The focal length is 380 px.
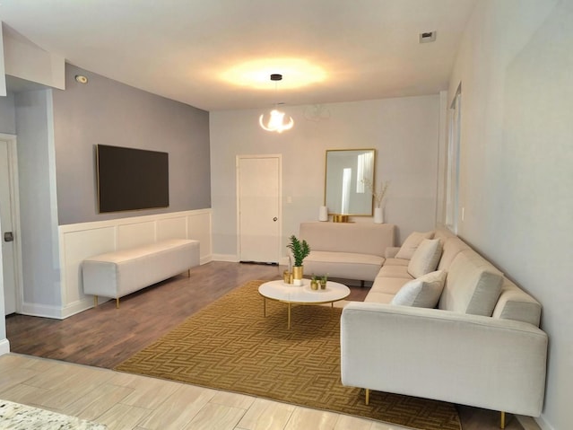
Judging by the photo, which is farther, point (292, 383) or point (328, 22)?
point (328, 22)

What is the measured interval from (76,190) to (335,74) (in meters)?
3.26

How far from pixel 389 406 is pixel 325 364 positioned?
2.24 ft

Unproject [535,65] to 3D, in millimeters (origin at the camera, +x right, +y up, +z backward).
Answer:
(1241, 741, -1876)

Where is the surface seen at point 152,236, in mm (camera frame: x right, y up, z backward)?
(-1905, -307, -5369)

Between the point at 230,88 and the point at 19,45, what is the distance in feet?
7.87

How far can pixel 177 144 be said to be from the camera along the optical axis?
5944 mm

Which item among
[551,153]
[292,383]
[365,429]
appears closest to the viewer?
[551,153]

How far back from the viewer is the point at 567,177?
1593mm

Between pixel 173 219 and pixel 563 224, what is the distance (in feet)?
16.8

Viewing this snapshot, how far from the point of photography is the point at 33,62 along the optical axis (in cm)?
356

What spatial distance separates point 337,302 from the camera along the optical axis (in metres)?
4.41

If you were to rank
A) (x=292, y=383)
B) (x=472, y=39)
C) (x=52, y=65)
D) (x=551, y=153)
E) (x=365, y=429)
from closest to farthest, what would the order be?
(x=551, y=153) < (x=365, y=429) < (x=292, y=383) < (x=472, y=39) < (x=52, y=65)

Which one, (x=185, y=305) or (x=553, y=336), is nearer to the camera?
(x=553, y=336)

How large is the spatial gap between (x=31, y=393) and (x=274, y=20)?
3.20m

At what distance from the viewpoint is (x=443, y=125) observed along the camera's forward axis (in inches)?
215

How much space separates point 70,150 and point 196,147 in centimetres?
255

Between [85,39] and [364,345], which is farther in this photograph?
[85,39]

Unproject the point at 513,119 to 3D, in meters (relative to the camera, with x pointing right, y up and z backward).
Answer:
(1.30, 0.55, -2.16)

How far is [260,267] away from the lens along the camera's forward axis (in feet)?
21.3

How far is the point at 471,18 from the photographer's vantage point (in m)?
3.00

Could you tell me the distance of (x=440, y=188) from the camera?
555cm

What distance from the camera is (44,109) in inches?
152
